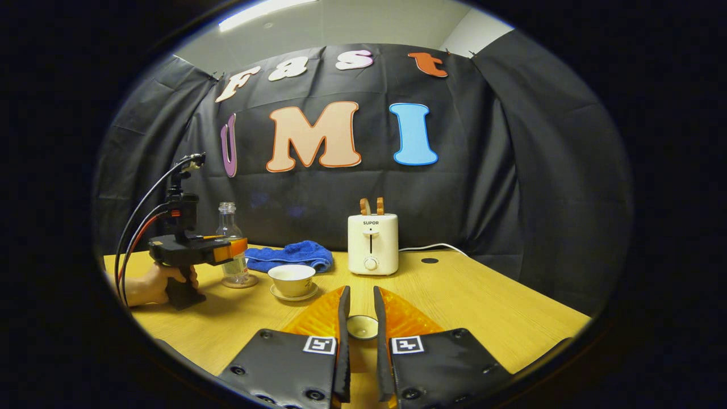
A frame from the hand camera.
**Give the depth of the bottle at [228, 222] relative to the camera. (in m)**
0.31 m

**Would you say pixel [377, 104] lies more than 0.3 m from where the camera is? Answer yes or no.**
Yes

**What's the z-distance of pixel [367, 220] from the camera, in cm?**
43 cm

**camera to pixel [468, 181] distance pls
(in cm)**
60 cm

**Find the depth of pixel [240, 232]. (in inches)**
13 in

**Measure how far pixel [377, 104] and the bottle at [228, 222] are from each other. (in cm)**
69 cm

